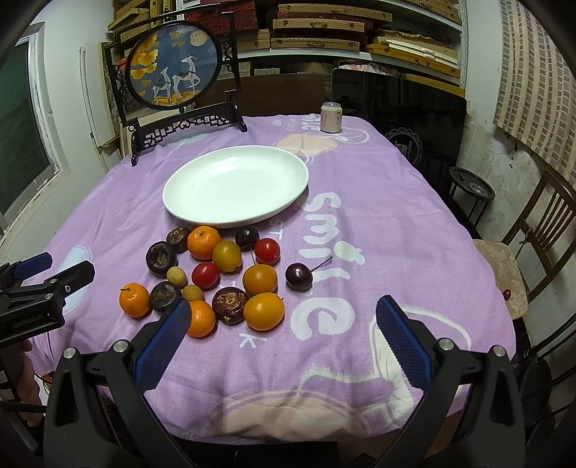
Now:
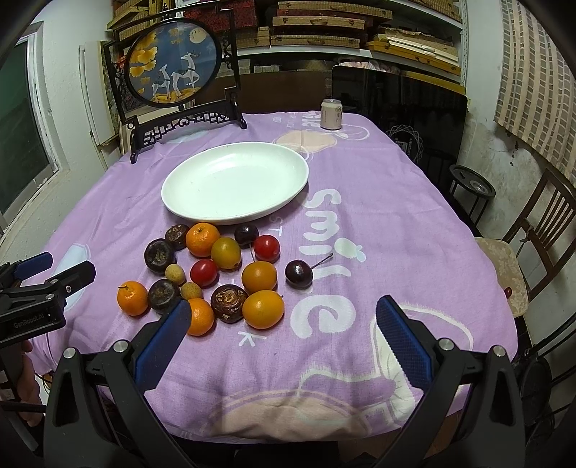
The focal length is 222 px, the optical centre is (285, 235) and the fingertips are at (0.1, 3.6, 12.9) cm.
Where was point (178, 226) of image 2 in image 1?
[179, 229]
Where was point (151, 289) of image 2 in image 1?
[153, 291]
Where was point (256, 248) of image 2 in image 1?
[257, 251]
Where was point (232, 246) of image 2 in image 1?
[233, 249]
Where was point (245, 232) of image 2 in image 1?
[246, 235]
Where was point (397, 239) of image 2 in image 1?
[396, 241]
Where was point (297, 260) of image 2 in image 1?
[297, 263]
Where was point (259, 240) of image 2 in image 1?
[259, 243]
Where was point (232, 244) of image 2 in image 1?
[233, 247]
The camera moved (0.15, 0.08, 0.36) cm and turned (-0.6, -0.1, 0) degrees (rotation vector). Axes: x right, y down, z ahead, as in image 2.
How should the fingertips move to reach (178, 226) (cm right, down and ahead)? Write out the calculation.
In image 1: (179, 229)
Lens distortion: small
Corrected for the turn = (179, 229) rotated by (0.6, 0.1, 0) degrees = (179, 227)
Parallax in x = 179 - 178 = 1 px, too small to triangulate
Depth ~ 28.5 cm
Right of the camera ~ -15.0 cm
Down from the camera ~ -1.2 cm
From the fingertips = (right, down, depth) - fingertips = (-15.0, -1.2, 28.5) - (0.1, 3.6, 12.9) = (-15.1, -4.8, 15.6) cm
Would closing now pinch that exact spot? no
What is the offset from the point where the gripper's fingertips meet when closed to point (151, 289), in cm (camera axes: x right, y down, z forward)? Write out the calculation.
In image 1: (153, 291)
Lens distortion: too large to triangulate
Depth ~ 21.3 cm
Right of the camera ~ -15.2 cm
Down from the camera ~ 6.2 cm
From the fingertips = (right, down, depth) - fingertips = (-15.2, 6.2, 21.3) - (0.1, 3.6, 12.9) = (-15.3, 2.6, 8.4) cm
Would closing now pinch that exact spot? no
